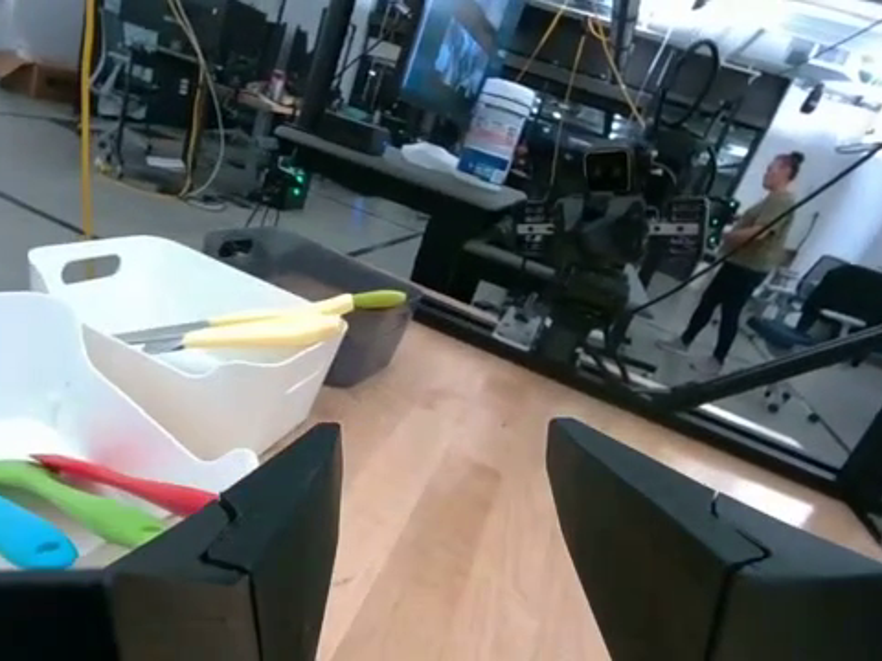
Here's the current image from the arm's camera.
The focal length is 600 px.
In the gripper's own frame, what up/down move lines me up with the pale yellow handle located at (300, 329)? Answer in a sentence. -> The TCP, moving up or down in the gripper's own frame to center on the pale yellow handle located at (300, 329), needs to go 8.4 cm down.
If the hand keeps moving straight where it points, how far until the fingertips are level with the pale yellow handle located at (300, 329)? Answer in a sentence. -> Moving straight along its axis, the tool tip reaches the level of the pale yellow handle located at (300, 329) after 30.2 cm.
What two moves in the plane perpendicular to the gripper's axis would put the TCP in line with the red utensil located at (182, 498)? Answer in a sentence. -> The sideways and vertical offset from the gripper's axis to the red utensil located at (182, 498) is 7.8 cm left and 6.4 cm down.
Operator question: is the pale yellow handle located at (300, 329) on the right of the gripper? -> No
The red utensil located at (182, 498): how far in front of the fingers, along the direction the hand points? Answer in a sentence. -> Along the gripper's pointing direction, the red utensil located at (182, 498) lies ahead of the fingertips by 7.2 cm.
